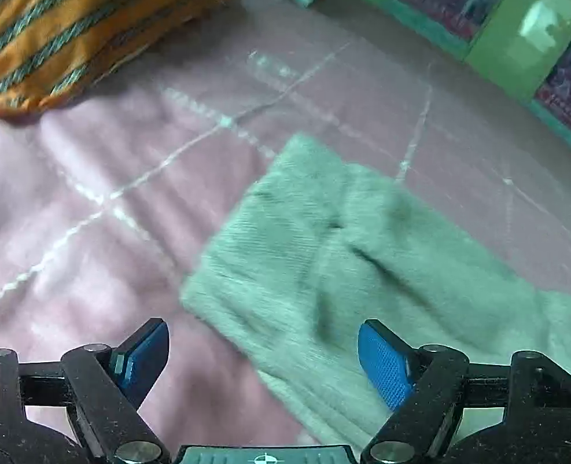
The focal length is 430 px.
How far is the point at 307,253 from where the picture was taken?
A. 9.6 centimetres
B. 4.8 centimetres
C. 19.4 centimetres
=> C
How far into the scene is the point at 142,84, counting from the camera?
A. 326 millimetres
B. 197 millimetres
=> A
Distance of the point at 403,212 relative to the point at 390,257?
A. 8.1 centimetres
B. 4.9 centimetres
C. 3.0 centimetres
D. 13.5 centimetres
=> B
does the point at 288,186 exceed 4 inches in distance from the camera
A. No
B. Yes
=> B
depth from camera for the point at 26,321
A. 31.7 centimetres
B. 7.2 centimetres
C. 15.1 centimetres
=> C
